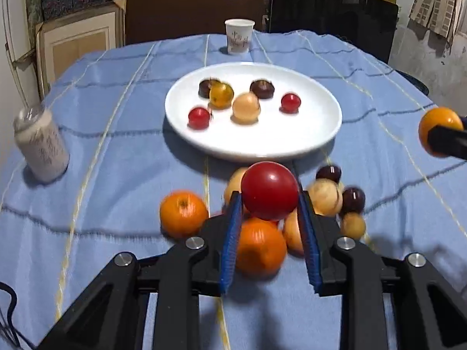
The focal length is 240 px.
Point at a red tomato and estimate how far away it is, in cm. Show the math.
Position in the image: (270, 190)
Endpoints: (240, 188), (299, 193)
Apparent size = √((299 - 240)² + (193 - 188)²) = 59 px
Real size ≈ 2.9 cm
Depth = focal length · real size / apparent size = 240 · 2.9 / 59 = 11.8 cm
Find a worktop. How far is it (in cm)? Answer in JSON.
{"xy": [388, 195], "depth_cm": 26.3}
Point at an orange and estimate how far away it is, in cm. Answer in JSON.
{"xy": [183, 213], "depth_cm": 18.4}
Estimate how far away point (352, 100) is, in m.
0.44
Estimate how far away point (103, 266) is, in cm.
15.7
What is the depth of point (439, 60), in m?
1.26
